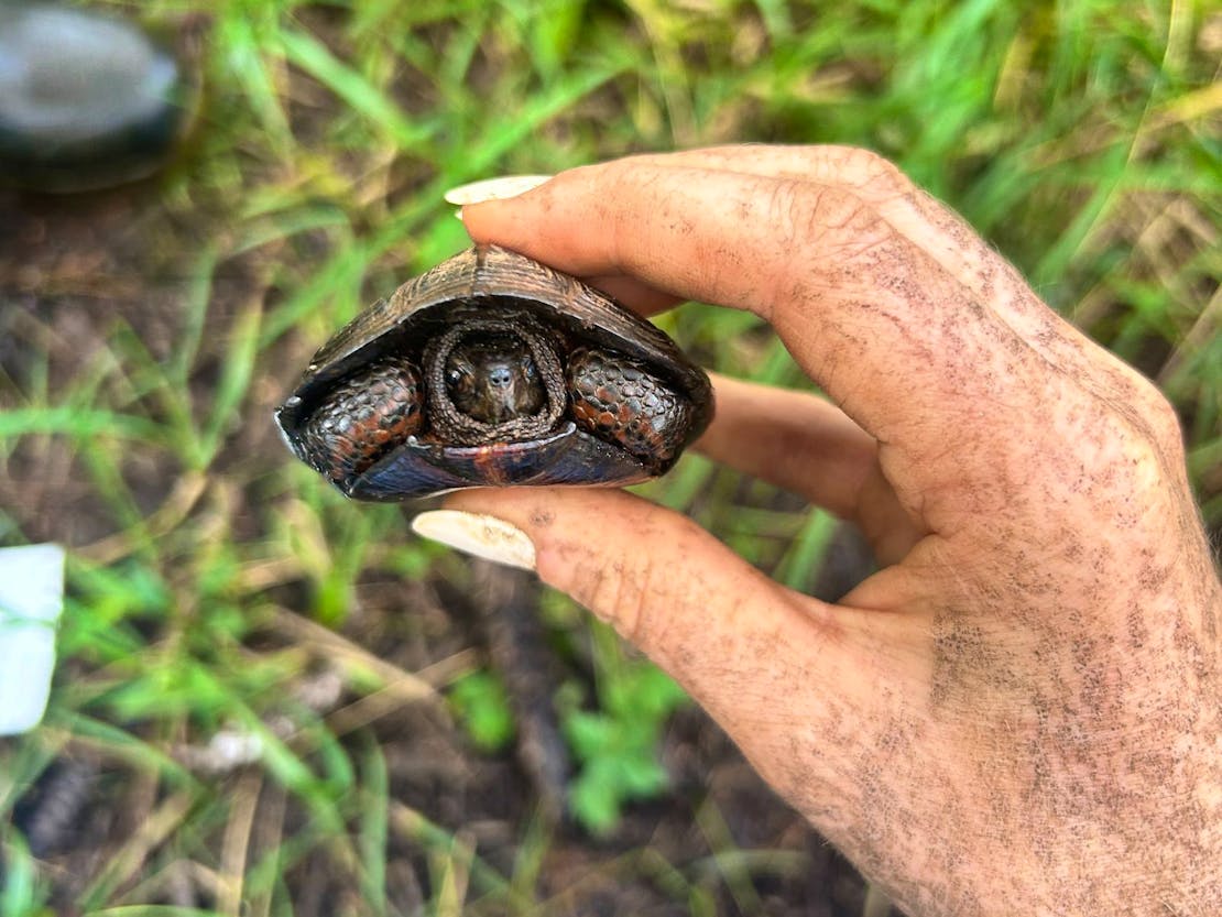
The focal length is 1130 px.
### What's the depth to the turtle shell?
~0.16 m

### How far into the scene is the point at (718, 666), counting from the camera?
~0.15 m

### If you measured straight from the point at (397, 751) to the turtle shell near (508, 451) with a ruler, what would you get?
~0.09 m

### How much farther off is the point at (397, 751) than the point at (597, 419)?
~0.05 m

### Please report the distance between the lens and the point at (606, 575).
~0.16 m

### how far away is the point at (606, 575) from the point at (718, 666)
~0.02 m

